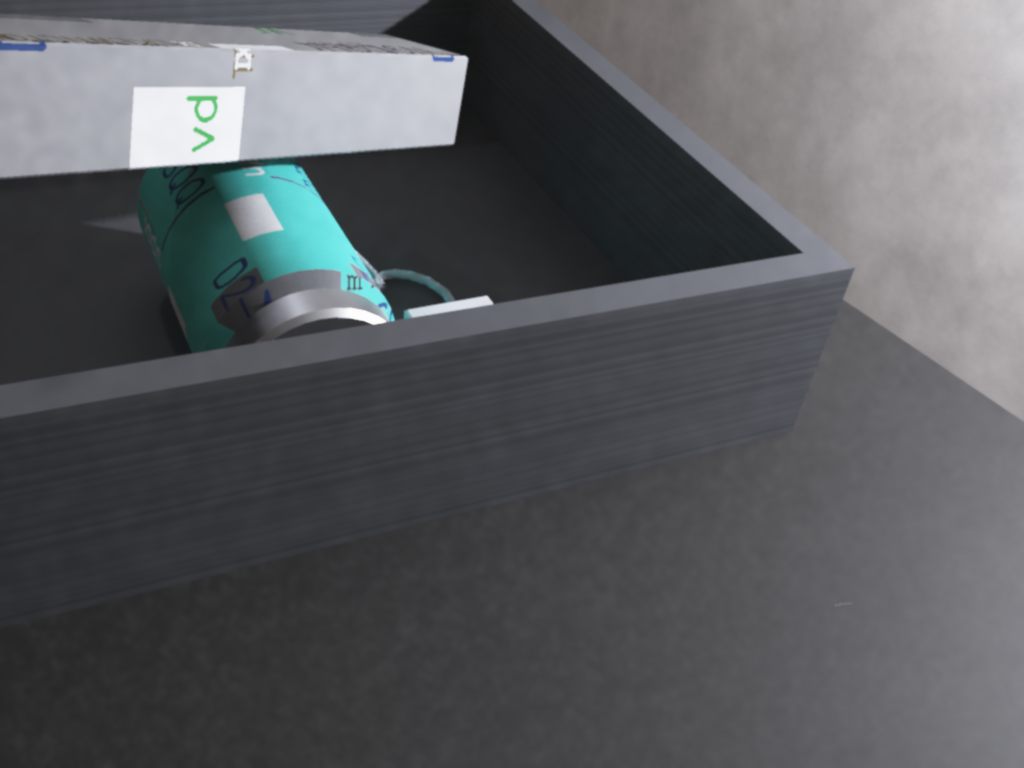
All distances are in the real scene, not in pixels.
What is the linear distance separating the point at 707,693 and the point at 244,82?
236 millimetres

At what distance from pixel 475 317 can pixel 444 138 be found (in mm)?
150

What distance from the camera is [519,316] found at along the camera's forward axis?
329mm

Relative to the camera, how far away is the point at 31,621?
312mm

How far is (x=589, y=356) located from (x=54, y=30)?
0.18m

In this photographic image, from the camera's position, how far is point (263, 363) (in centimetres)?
29.6

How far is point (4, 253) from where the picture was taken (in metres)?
0.44

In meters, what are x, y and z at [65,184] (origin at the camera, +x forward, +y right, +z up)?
(0.488, -0.197, 0.088)

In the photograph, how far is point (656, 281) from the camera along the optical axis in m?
0.35

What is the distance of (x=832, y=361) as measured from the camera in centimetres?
46.6

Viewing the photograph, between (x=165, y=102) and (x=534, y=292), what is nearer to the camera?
(x=165, y=102)

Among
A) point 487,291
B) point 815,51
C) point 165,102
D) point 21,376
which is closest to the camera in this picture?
point 165,102

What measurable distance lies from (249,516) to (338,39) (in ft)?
0.63

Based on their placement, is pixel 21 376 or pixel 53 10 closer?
pixel 21 376

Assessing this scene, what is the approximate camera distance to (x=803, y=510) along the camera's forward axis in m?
0.39

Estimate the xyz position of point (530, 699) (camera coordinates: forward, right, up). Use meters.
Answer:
(0.314, 0.005, -0.089)

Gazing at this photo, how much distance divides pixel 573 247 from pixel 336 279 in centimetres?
17.8

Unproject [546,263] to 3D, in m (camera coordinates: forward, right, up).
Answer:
(0.491, 0.015, 0.053)

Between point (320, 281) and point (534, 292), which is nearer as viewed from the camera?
point (320, 281)

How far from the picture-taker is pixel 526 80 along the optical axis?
0.54 m

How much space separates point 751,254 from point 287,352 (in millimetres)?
188

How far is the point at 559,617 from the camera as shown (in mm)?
339

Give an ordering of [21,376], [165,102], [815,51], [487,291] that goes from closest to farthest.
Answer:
1. [165,102]
2. [21,376]
3. [487,291]
4. [815,51]
